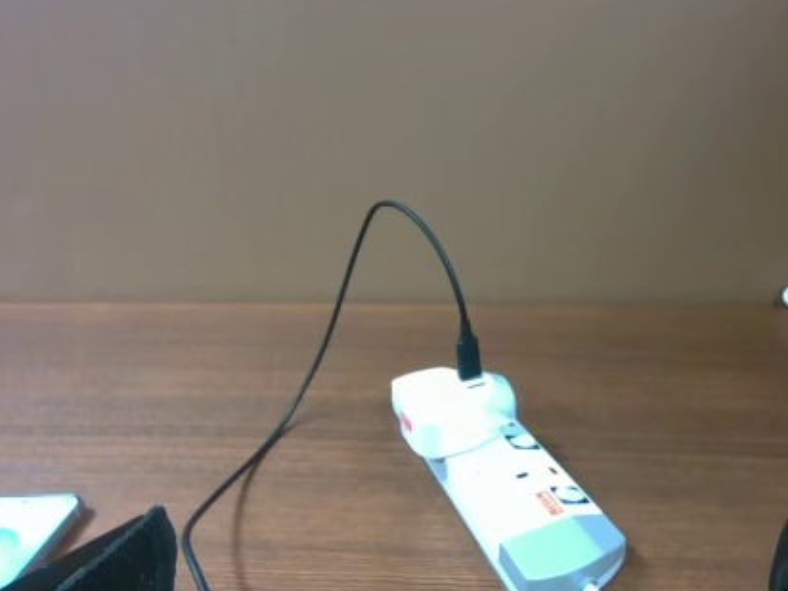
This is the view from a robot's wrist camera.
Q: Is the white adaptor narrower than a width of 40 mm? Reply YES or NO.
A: NO
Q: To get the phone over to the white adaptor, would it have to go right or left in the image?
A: right
